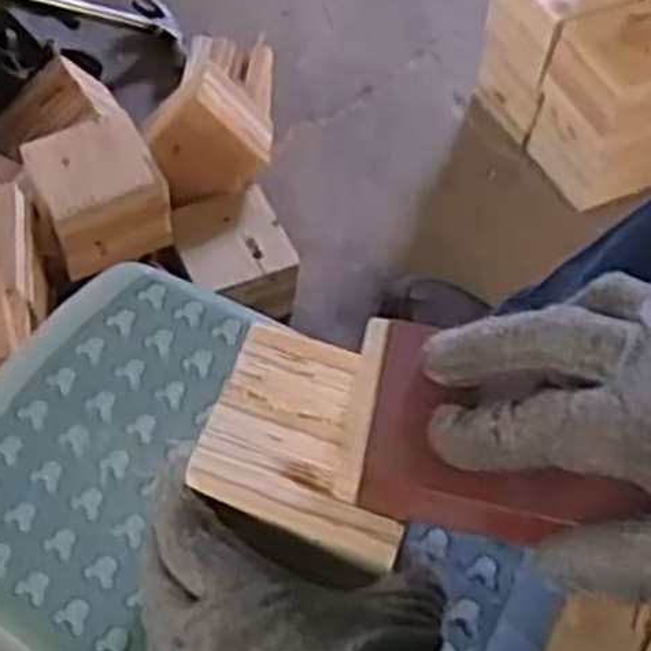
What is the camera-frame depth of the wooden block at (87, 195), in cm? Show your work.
Opposite edges: (74, 124), (125, 261)
True span parallel to the image plane ≈ 11.9 cm
Span in pixels = sqrt((125 - 74)^2 + (261 - 124)^2) = 146 px
Focal length ≈ 1050 px
Depth = focal length * true span / span in pixels = 1050 * 11.9 / 146 = 85.6 cm
